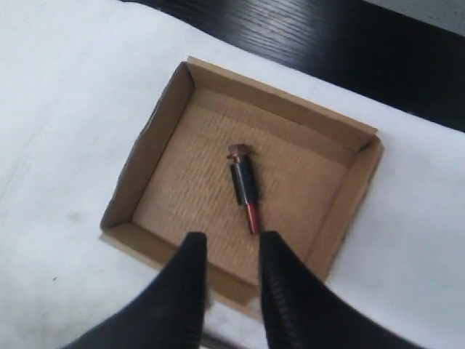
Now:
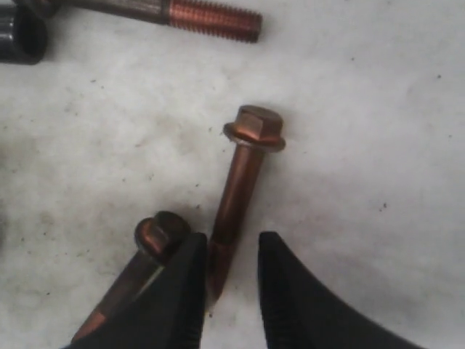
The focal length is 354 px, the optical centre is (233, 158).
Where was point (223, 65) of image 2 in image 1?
out of view
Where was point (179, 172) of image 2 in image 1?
out of view
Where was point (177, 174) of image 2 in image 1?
out of view
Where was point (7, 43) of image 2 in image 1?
out of view
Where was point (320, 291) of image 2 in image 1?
on the gripper
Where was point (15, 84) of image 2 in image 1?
out of view
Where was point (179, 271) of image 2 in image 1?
on the gripper
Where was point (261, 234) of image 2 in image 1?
on the gripper
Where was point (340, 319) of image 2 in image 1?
on the gripper
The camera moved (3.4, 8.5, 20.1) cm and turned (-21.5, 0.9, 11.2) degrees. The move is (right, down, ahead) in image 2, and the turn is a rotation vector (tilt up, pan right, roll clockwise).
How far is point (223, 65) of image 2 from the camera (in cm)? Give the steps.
Match in image 1: out of view, so can't triangulate
Depth by eye ≈ 11.7 cm
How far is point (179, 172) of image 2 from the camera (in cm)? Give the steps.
Match in image 1: out of view, so can't triangulate
Depth by eye ≈ 12.8 cm
